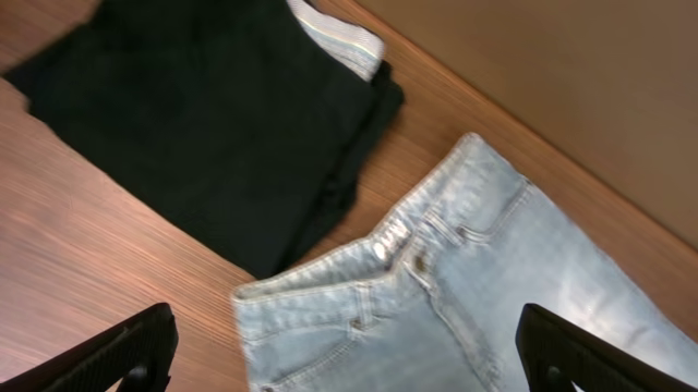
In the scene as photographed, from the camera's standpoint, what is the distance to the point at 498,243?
0.38m

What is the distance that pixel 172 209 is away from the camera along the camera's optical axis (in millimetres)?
314

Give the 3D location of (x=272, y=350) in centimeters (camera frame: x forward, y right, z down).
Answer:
(30.9, -6.8, 13.4)

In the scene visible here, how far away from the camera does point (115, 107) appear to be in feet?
1.01

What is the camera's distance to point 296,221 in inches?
12.73

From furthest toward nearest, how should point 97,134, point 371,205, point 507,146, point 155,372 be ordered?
point 507,146, point 371,205, point 97,134, point 155,372

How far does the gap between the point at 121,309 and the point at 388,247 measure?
0.833ft

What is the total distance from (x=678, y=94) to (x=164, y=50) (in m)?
0.45

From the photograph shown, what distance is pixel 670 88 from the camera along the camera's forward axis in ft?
0.96

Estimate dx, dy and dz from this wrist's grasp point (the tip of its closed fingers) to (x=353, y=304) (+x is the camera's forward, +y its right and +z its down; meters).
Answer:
(0.223, 0.005, 0.063)

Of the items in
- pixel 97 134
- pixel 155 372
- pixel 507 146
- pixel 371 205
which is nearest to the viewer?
pixel 155 372

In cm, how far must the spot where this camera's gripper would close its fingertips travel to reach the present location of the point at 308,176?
24.5

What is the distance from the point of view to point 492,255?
1.253 ft

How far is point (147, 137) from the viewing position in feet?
1.03

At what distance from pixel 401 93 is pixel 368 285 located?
0.19 meters

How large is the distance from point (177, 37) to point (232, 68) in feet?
0.18

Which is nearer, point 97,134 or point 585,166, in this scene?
point 97,134

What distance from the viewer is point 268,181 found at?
1.062ft

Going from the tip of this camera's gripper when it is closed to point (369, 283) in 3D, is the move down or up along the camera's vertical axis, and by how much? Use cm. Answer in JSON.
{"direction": "down", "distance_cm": 4.3}

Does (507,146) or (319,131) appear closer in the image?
(319,131)

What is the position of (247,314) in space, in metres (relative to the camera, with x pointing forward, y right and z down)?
(0.296, -0.086, 0.098)

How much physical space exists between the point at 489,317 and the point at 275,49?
360mm

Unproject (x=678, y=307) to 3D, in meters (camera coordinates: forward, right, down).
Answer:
(0.469, 0.440, 0.148)

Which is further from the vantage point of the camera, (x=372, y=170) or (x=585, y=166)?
(x=585, y=166)

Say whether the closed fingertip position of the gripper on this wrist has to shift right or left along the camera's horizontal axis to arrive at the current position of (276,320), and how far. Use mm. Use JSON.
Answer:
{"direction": "left", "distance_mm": 62}

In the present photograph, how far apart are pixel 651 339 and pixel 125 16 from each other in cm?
68.6

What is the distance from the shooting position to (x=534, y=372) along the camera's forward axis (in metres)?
0.09
